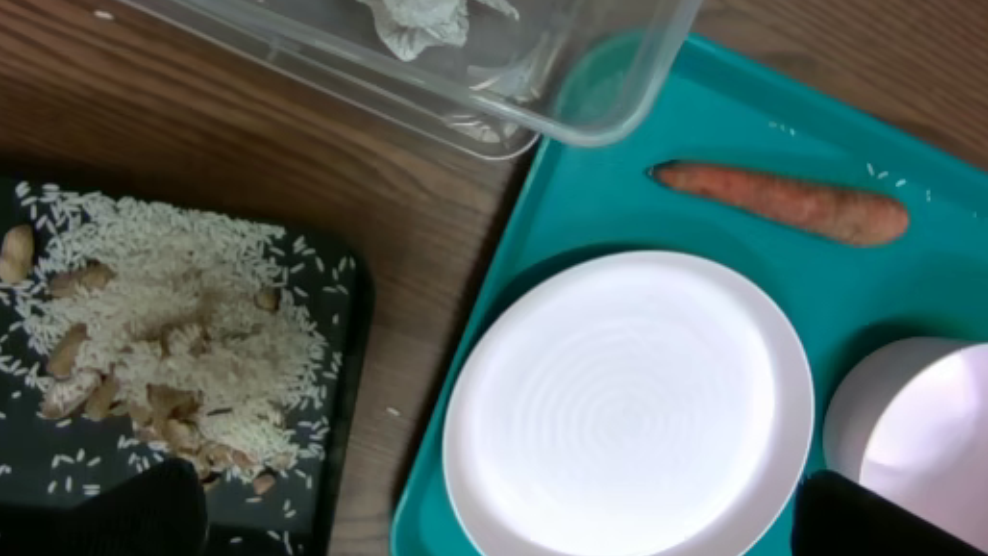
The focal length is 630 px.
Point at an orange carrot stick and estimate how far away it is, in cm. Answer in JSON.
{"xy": [856, 216], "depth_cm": 28.7}
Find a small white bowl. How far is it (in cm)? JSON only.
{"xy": [954, 418], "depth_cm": 34.4}
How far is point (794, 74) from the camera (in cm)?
29.9
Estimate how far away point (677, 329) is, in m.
0.307
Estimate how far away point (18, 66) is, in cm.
24.8
